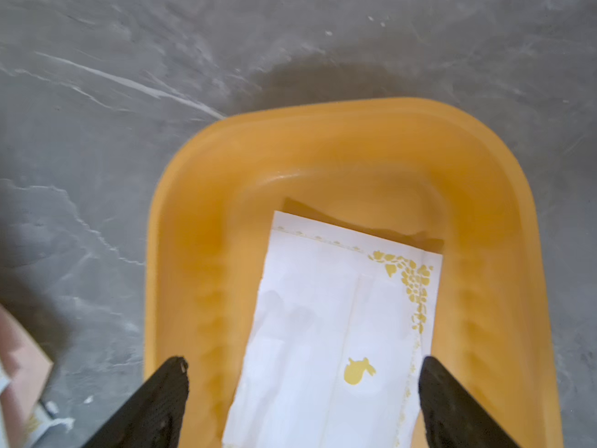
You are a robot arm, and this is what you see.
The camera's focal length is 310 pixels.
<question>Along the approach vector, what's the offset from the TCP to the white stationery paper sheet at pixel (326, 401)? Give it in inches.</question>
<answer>approximately 1.9 inches</answer>
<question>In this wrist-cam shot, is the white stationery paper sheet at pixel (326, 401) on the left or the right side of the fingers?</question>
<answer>right</answer>
